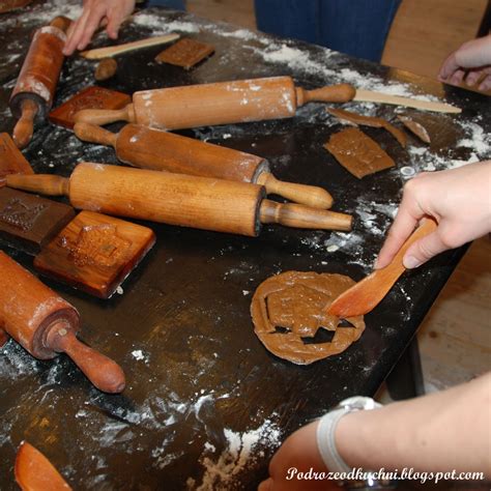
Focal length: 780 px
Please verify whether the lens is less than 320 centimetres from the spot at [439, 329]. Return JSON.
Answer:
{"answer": true}
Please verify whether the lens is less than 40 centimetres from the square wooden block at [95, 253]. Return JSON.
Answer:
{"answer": false}
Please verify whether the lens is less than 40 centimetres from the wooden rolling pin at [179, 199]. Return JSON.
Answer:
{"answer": false}
